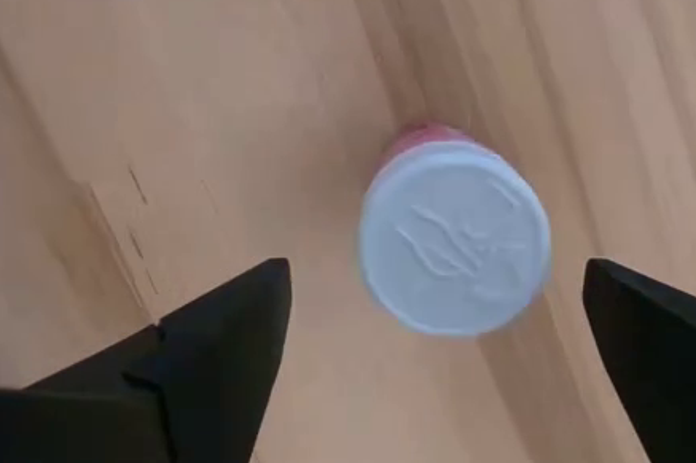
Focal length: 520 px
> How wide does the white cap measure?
Approx. 0.037m.
